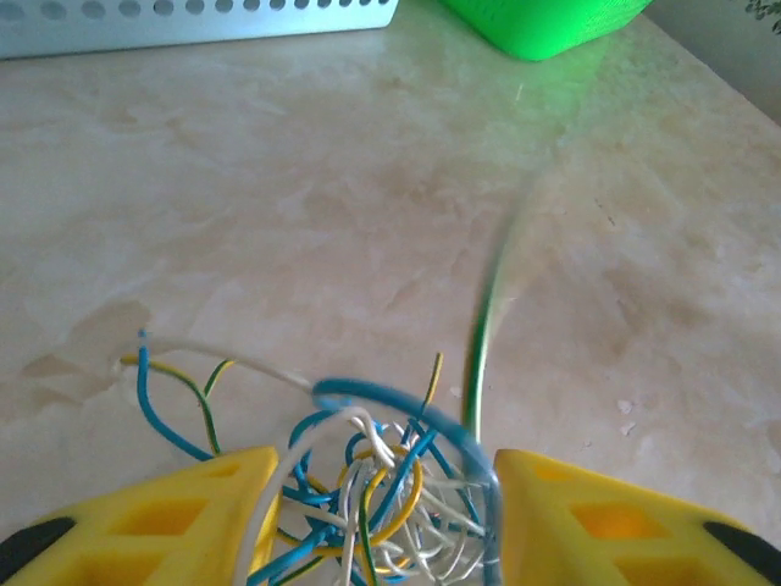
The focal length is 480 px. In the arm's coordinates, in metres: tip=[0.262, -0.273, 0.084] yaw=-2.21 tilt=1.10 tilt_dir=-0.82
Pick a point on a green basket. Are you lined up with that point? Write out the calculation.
Green basket: at (530, 29)
Going straight down, the gripper lands at: (335, 510)
Error right in the picture ≈ 0.114 m
Error up in the picture ≈ 0.310 m
Picture right, in the arm's axes = (cos(yaw), sin(yaw)) = (cos(-2.21), sin(-2.21)) = (-0.597, -0.803)
Picture up, in the arm's axes = (-sin(yaw), cos(yaw)) = (0.803, -0.597)
Move = error right * picture right + error up * picture up = 0.114 * (-0.597, -0.803) + 0.310 * (0.803, -0.597) = (0.181, -0.277) m
Goal = tip + move = (0.262, -0.273) + (0.181, -0.277) = (0.443, -0.550) m
Distance to move = sqrt(0.181^2 + (-0.277)^2) = 0.331 m
Lined up (within 0.02 m)? 0.331 >= 0.02, so no
